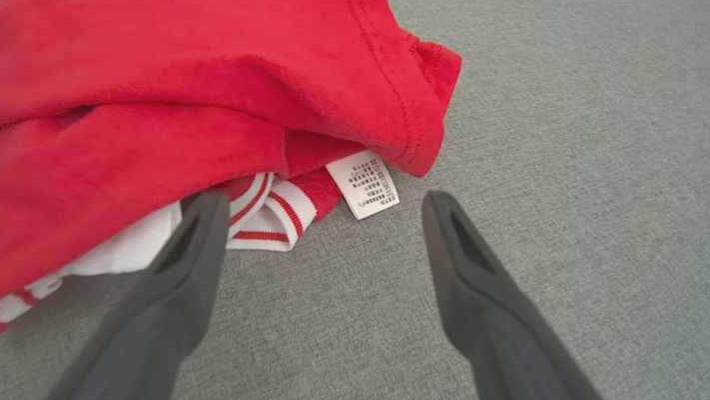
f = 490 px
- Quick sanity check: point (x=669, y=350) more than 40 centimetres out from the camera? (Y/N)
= N.
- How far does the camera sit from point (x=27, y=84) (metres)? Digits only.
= 0.148
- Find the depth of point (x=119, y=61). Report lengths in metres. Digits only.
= 0.148
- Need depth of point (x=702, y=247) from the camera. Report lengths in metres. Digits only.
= 0.230
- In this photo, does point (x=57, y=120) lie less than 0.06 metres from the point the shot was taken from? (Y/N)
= N.
